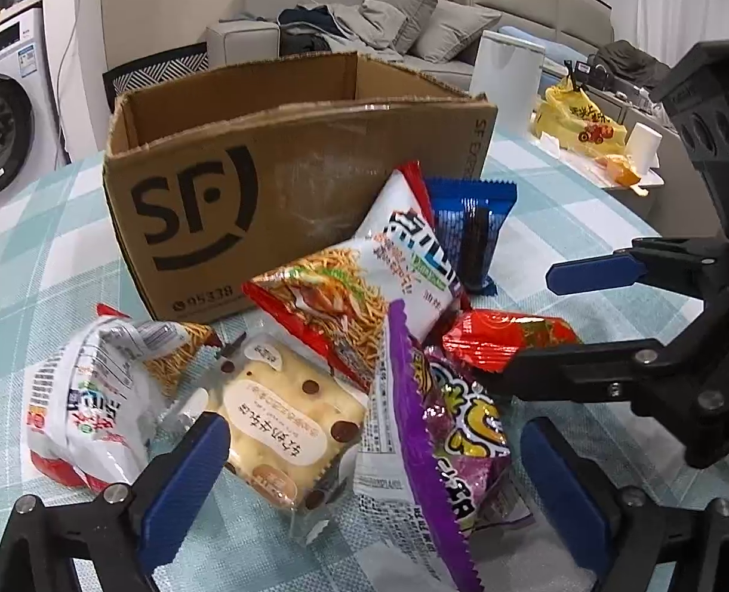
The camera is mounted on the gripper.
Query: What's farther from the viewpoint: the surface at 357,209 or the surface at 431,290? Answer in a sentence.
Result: Of the two, the surface at 357,209 and the surface at 431,290, the farther is the surface at 357,209.
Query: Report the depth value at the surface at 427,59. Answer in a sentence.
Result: Along the camera's viewing axis, the surface at 427,59 is 1989 millimeters out.
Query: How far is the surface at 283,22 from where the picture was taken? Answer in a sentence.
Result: Seen from the camera, the surface at 283,22 lies at a depth of 1635 millimeters.
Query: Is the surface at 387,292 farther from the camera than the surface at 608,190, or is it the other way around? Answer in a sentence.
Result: Between the surface at 387,292 and the surface at 608,190, the one lying at greater depth is the surface at 608,190.
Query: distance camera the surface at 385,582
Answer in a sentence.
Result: The scene depth at the surface at 385,582 is 131 millimeters.
